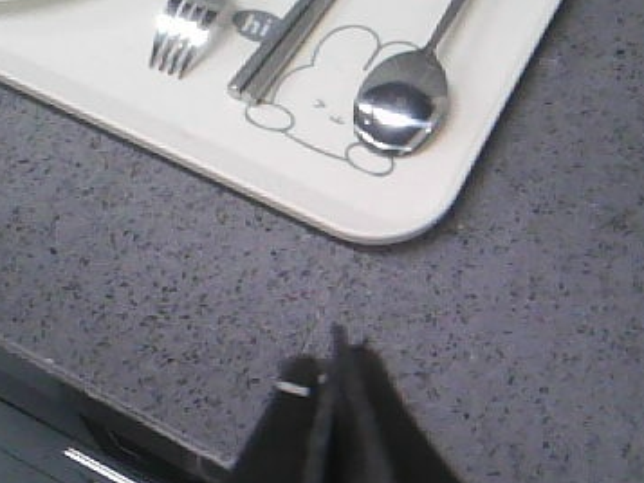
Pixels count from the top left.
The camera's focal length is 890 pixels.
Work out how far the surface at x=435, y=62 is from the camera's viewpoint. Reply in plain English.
That's 0.360 m.
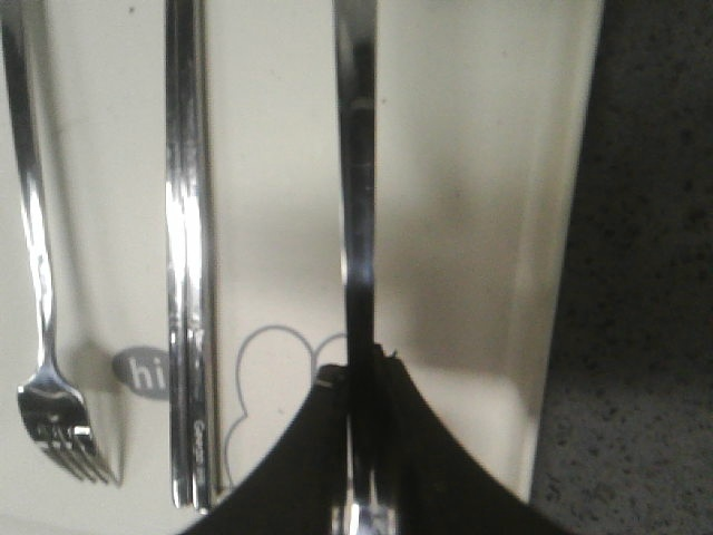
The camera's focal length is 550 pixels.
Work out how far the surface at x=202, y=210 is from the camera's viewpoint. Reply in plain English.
That's 0.157 m.
